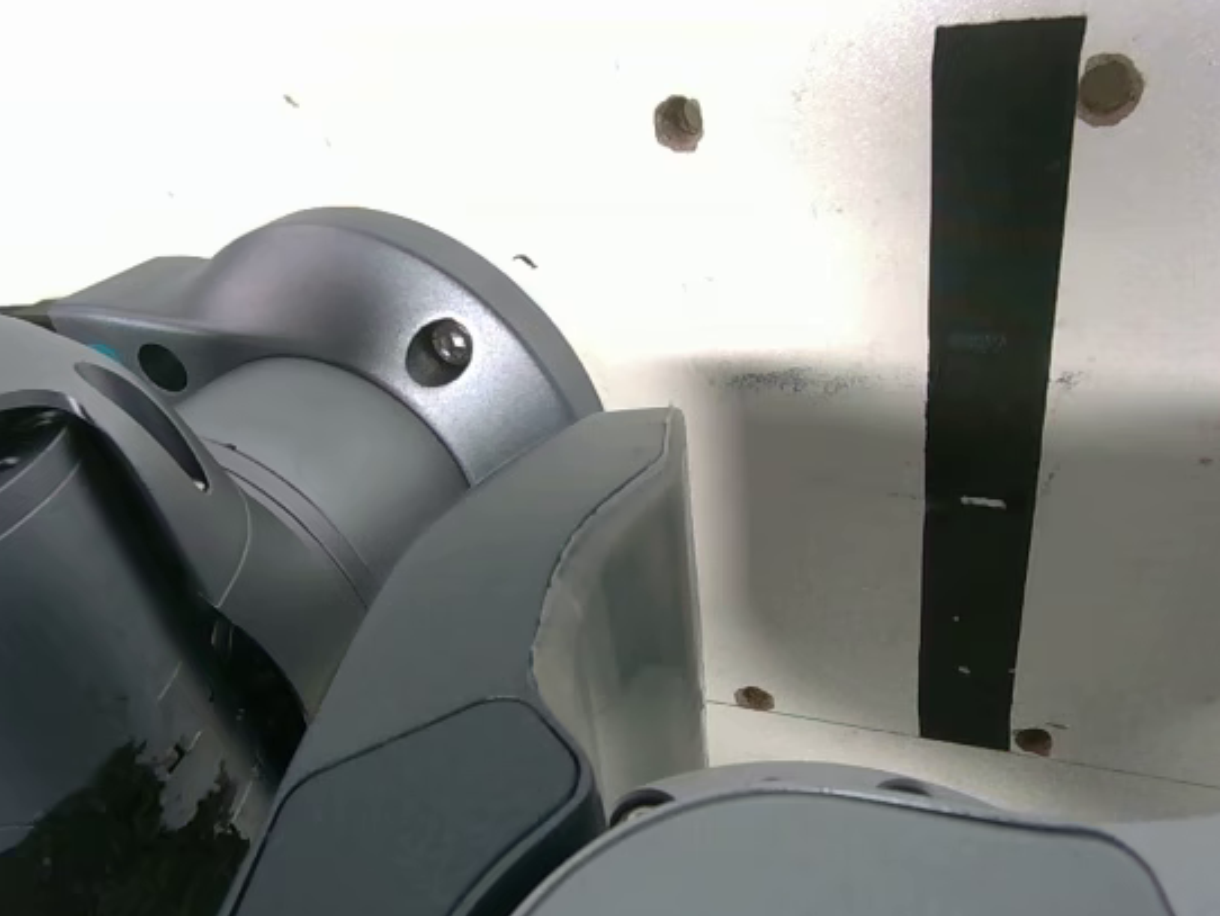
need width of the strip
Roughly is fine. To fit around the strip, the fingers should spread 2 cm.
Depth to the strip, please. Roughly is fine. From where the picture was taken, the strip is about 15 cm away.
